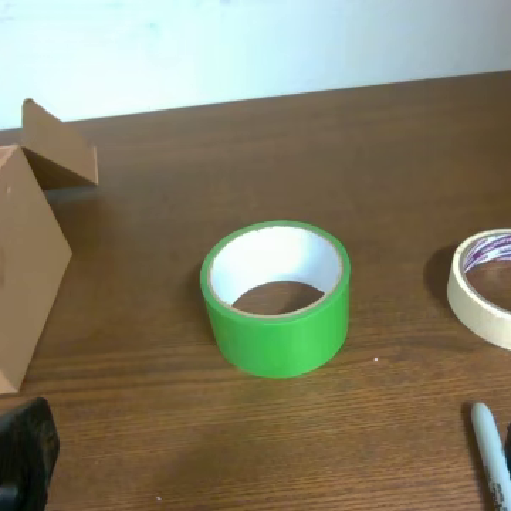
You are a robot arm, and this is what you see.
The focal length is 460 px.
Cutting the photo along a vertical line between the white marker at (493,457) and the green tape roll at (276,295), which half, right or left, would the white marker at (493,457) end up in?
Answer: right
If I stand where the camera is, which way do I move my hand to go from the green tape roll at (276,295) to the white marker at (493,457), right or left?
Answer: right
